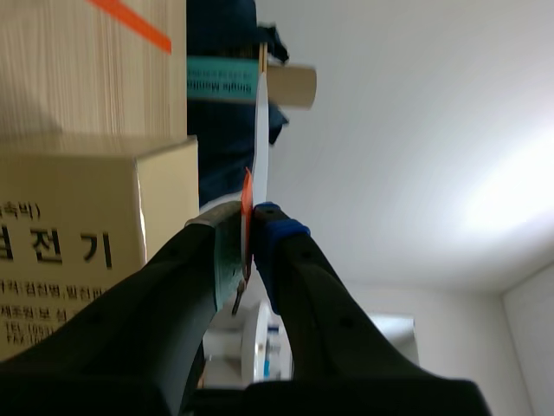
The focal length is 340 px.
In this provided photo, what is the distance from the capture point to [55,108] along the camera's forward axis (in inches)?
9.90

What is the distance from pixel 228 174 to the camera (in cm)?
66.1

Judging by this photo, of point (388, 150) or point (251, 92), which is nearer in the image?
point (251, 92)

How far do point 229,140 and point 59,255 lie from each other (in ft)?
1.422

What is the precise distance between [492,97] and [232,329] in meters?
2.089

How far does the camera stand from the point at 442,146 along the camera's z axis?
1314 millimetres

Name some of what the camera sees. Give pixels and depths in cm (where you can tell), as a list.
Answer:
- paddle [260,131]
- box [86,217]: 17.3 cm

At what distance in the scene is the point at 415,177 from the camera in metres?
1.482

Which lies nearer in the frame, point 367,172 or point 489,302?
point 367,172

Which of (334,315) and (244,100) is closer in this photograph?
(334,315)

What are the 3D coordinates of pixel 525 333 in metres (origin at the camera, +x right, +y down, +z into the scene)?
(1.587, 0.829, 2.176)

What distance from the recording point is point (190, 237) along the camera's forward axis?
94mm

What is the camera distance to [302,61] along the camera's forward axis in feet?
3.564

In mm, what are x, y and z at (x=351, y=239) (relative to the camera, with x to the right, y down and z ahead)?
(406, 199, 2013)

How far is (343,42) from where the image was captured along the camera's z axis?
3.343ft

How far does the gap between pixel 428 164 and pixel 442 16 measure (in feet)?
2.039

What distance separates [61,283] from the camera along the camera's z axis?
185 millimetres

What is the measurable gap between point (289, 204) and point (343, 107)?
0.677 metres
